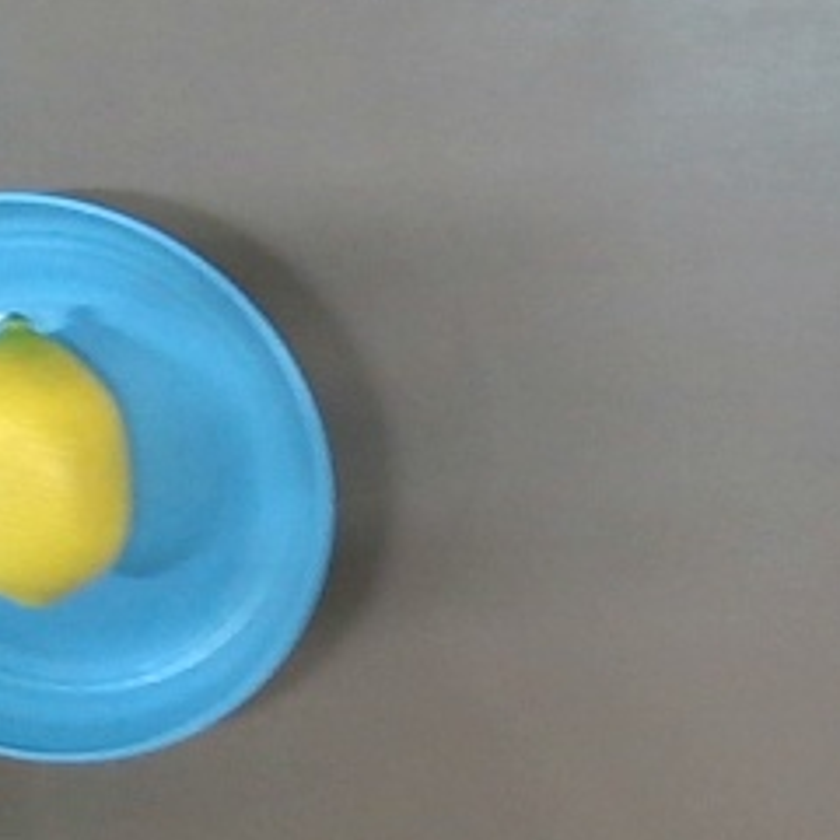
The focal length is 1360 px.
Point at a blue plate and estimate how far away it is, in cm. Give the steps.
Position in the image: (138, 663)
Endpoints: (38, 197), (38, 757)
Size in the image = 757 − 197 = 560 px
Actual size ≈ 19.8 cm
Depth = focal length × actual size ÷ size in the image = 1360 × 19.8 ÷ 560 = 48.1 cm
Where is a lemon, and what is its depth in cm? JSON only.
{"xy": [29, 463], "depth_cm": 41.1}
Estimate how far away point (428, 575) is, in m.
0.486
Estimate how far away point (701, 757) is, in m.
0.504
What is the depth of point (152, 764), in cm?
50.8
